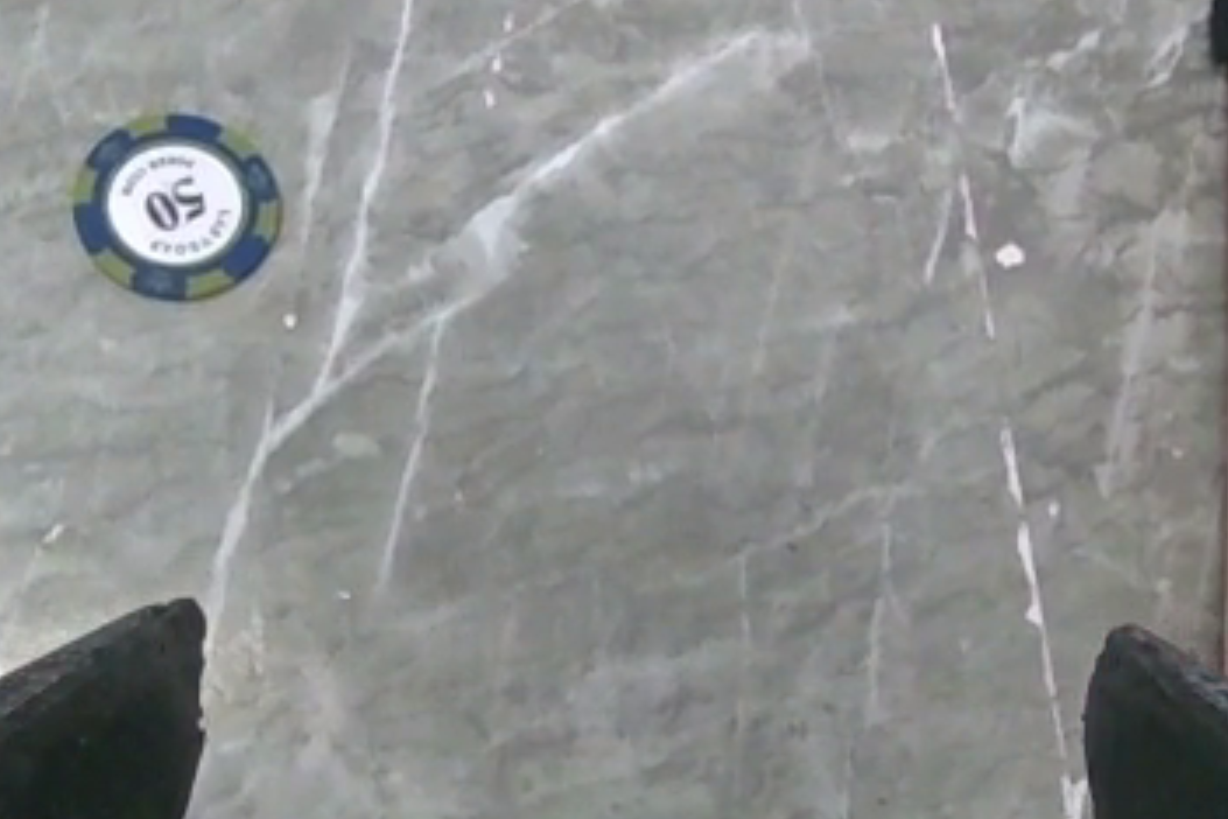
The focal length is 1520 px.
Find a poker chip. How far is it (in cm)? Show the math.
Pixel: (180, 204)
Edge pixels: (75, 206), (281, 206)
Size in the image = 281 − 75 = 206 px
Physical size ≈ 4.0 cm
Depth = focal length × physical size / size in the image = 1520 × 4.0 / 206 = 29.5 cm
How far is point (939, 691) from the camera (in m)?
0.324
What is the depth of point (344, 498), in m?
0.301
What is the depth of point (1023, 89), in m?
0.369
